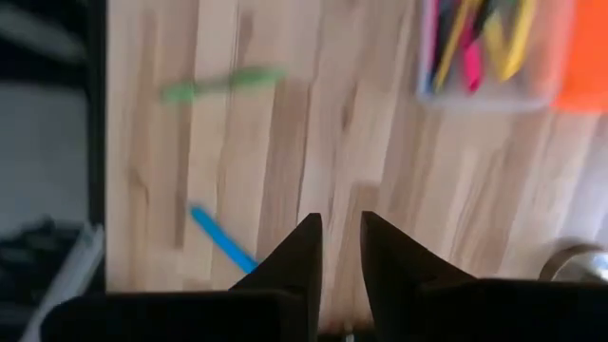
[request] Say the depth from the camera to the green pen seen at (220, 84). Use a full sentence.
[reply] Seen from the camera, the green pen seen at (220, 84) lies at a depth of 13.0 inches.
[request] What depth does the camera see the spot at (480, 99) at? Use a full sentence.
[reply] Seen from the camera, the spot at (480, 99) lies at a depth of 13.0 inches.
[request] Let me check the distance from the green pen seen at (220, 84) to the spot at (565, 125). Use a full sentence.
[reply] Going straight from the green pen seen at (220, 84) to the spot at (565, 125) covers 15.1 inches.
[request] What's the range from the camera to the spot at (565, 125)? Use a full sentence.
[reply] The spot at (565, 125) lies at roughly 13.4 inches from the camera.
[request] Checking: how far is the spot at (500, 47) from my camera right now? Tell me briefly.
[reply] The spot at (500, 47) is at a depth of 12.2 inches.
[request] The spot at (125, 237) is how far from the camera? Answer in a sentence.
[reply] The camera's distance to the spot at (125, 237) comes out to 14.4 inches.
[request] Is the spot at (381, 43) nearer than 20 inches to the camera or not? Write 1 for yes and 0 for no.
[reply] 1
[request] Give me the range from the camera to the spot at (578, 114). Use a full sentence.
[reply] The spot at (578, 114) appears at a camera distance of 13.3 inches.
